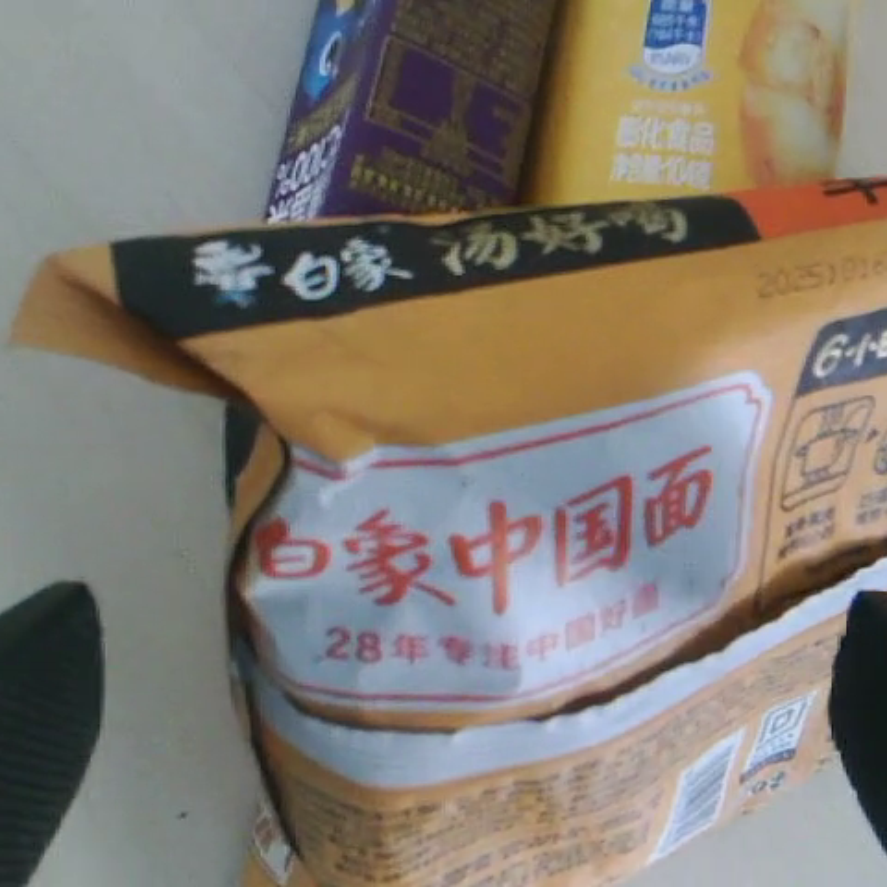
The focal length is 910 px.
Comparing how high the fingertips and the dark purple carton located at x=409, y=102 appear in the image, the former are lower.
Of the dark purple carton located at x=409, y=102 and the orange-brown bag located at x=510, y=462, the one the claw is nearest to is the orange-brown bag.
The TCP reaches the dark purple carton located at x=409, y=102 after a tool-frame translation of 11 mm left, 66 mm up and 46 mm forward.
